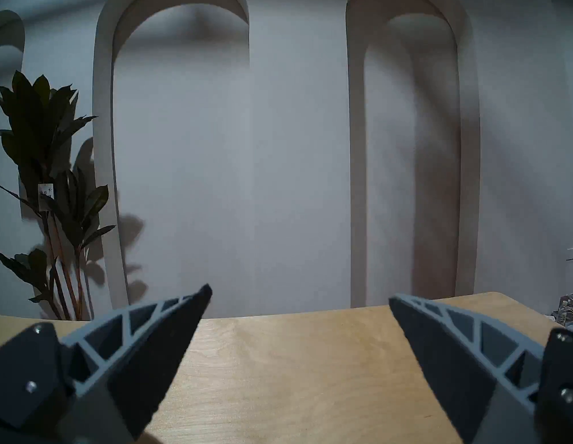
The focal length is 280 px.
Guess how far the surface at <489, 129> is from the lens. 144.1 centimeters
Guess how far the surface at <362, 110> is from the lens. 157.9 centimeters
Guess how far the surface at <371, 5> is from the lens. 150.0 centimeters
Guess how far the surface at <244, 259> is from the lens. 163.8 centimeters
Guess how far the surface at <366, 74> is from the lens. 155.4 centimeters
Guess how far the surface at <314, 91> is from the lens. 135.9 centimeters
